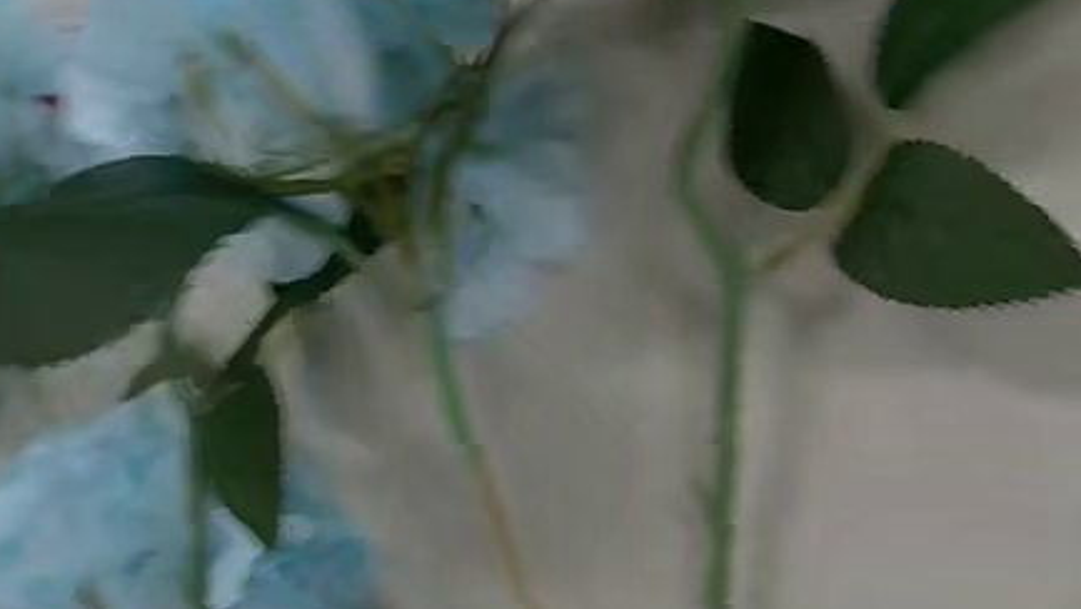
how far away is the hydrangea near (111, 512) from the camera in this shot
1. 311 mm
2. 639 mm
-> 1.
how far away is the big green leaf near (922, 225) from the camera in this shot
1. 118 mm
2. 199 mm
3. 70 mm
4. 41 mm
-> 2.
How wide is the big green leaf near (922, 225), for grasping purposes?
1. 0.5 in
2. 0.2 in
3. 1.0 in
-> 3.
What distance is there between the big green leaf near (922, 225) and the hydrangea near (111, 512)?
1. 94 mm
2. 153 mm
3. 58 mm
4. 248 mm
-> 4.
